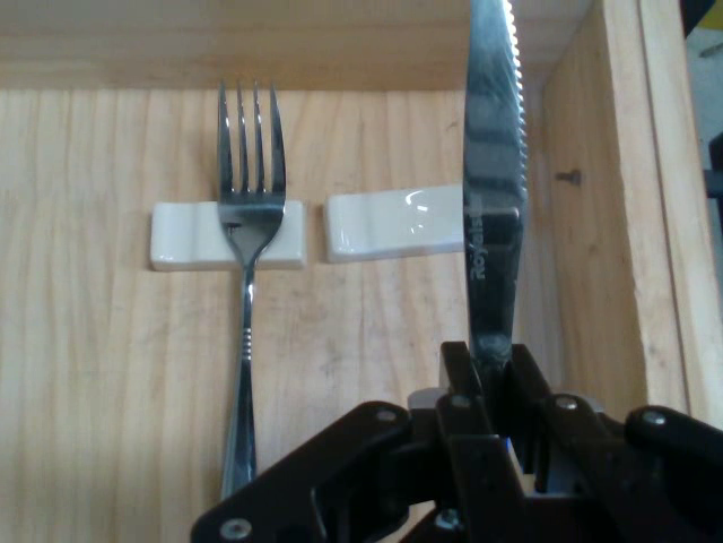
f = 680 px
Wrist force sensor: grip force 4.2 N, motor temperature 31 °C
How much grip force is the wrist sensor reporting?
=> The wrist sensor is reporting a grip force of 4.2 N.
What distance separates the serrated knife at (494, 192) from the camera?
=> Approximately 16.0 cm.
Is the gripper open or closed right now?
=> The gripper is closed around the knife.
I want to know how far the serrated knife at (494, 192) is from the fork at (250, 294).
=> Close to 18.9 cm.
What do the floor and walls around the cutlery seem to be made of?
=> Light-coloured wood
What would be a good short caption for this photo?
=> Robot gripper with knife near fork
